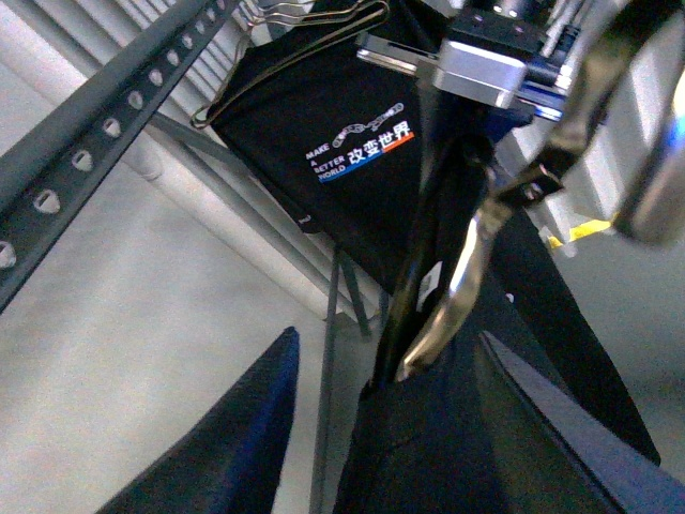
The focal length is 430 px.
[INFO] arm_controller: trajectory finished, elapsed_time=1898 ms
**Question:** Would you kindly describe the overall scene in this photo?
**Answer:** The photo shows a dark fabric item with printed lettering, next to a dark metal bar with a row of holes. Shiny metallic parts reach in from the right, and dark gripper-like shapes sit at the bottom edge. The background is mostly plain grey and white surfaces.

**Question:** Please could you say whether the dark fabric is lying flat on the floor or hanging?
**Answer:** It appears to be hanging.

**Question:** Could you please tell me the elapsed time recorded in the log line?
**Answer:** 1898 ms

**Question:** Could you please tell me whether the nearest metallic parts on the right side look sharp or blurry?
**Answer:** The nearest metallic parts on the right look blurry and out of focus.

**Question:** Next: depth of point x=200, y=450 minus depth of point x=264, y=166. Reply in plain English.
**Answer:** Just about -31.6 inches.

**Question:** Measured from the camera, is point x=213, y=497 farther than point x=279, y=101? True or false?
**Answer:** False

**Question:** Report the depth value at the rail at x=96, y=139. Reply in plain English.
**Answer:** That's 14.8 inches.

